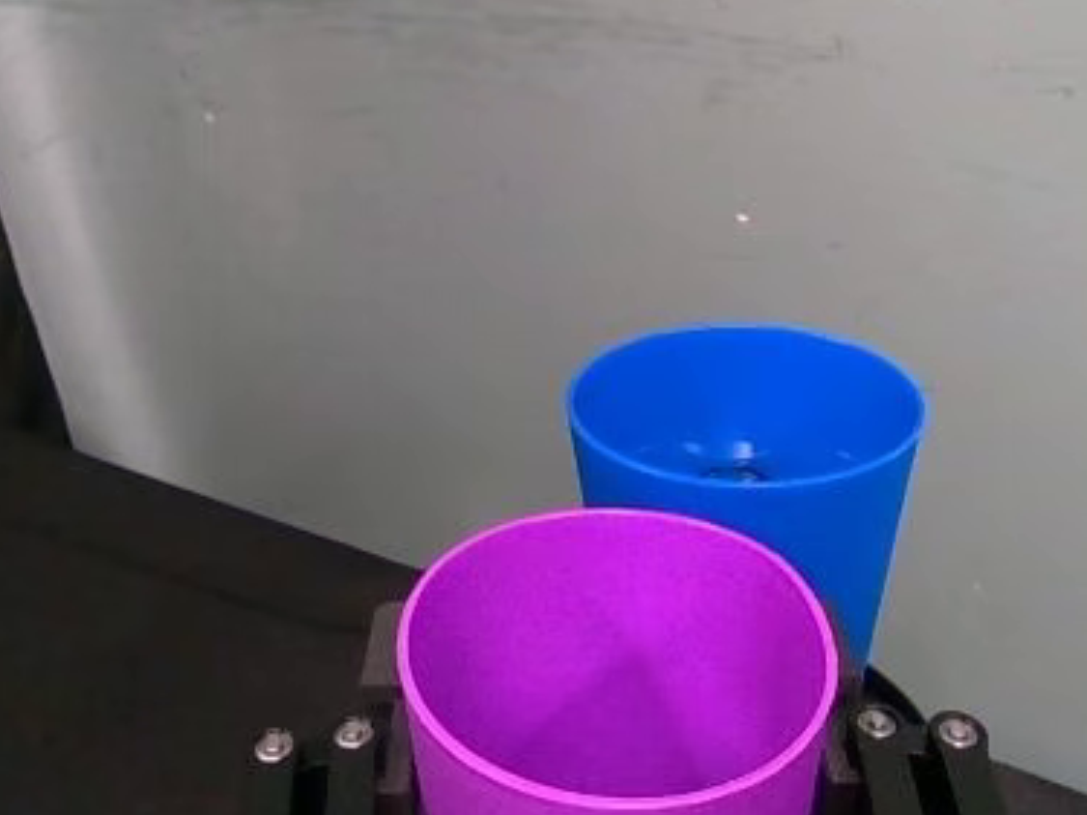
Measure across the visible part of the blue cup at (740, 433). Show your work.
Real size ≈ 6.2 cm
Endpoints: (602, 355), (897, 521)
Size in the image = √((897 − 602)² + (521 − 355)²) = 338 px
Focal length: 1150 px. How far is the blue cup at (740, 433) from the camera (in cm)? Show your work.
Distance = focal length × real size ÷ size in the image = 1150 × 6.2 ÷ 338 = 21.1 cm
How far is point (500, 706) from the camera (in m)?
0.154
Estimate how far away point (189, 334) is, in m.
0.945
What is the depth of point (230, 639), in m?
0.415
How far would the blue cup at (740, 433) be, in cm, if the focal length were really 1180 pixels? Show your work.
Distance = focal length × real size ÷ size in the image = 1180 × 6.2 ÷ 338 = 21.6 cm
